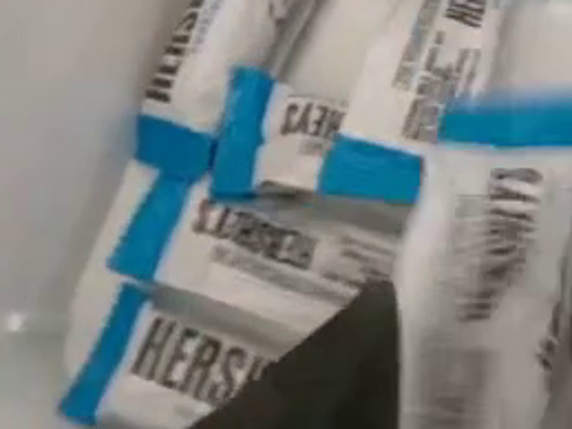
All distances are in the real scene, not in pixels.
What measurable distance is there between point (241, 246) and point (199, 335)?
21 mm

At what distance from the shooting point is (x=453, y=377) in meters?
0.130

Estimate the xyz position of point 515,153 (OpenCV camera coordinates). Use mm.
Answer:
(45, -12, 135)

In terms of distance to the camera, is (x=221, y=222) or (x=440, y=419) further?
(x=221, y=222)

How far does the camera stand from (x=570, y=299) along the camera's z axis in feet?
0.419

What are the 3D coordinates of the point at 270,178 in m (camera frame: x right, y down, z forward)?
(-0.003, -0.008, 0.154)

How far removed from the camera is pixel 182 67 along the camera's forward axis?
172mm

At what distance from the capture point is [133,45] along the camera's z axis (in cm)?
17.6

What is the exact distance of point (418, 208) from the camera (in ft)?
0.460

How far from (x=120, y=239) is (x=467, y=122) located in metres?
0.086

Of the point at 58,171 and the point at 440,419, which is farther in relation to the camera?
the point at 58,171

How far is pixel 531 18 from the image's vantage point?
0.528 ft

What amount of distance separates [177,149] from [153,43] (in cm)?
3.0

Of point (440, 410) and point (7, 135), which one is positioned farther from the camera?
point (7, 135)

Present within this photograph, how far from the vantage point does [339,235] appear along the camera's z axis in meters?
0.151

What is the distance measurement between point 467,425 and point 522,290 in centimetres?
2.7

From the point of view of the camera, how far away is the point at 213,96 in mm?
165

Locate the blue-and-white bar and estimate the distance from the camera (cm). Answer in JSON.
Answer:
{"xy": [473, 416], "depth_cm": 12.5}
